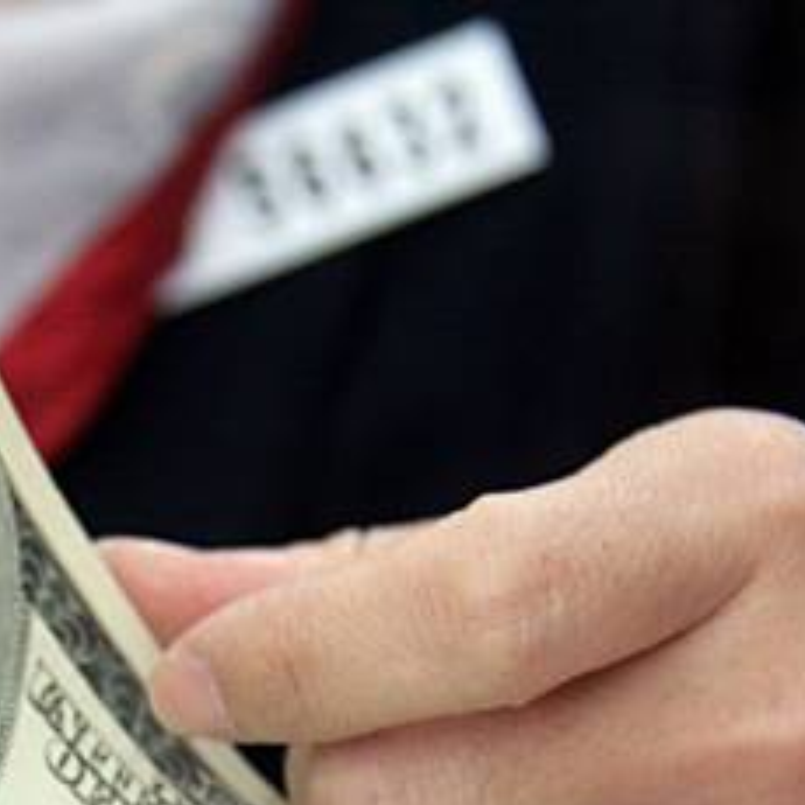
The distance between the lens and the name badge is 55.0 cm.
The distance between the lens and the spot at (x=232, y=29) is 55.0 cm.
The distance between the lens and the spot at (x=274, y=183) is 55.6 cm.
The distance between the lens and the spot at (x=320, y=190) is 55.5 cm.
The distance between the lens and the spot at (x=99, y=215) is 55.8 cm.
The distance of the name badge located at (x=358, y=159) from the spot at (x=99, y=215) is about 3.5 cm.
